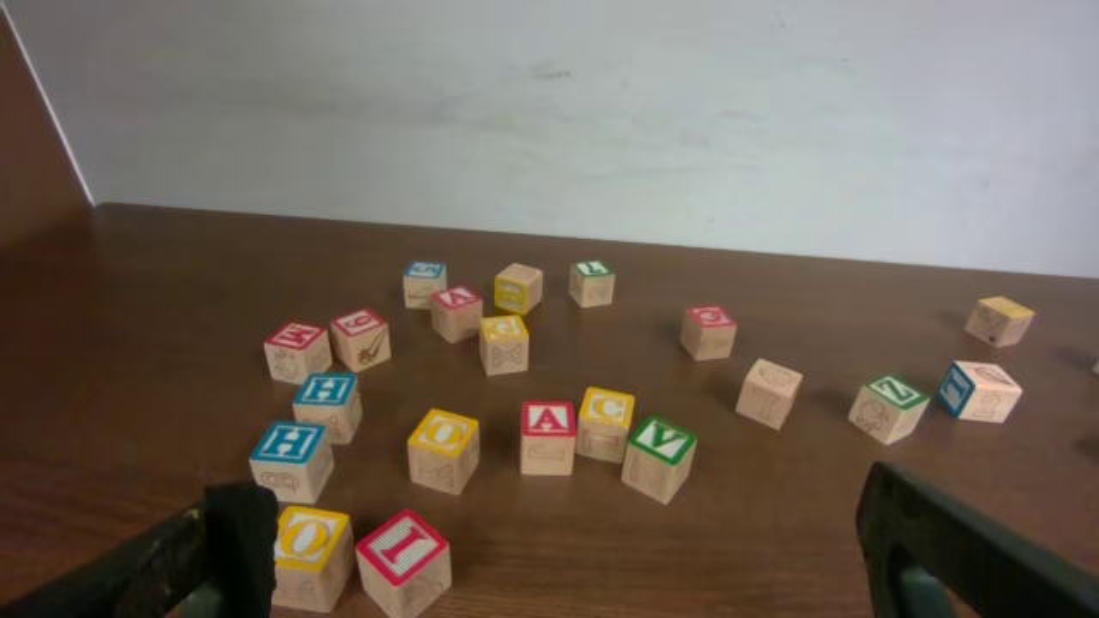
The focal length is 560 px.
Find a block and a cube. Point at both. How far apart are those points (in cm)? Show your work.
Block: at (443, 440), depth ≈ 30.0 cm
Cube: at (979, 392), depth ≈ 37.4 cm
Gap across the image ≈ 34.9 cm
Depth gap = 37.4 - 30.0 = 7.4 cm
Total distance = sqrt(gap across the image^2 + depth gap^2) = sqrt(34.9^2 + 7.4^2) = 35.7 cm
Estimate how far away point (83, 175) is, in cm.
61.9
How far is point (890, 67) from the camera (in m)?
0.520
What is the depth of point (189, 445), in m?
0.327
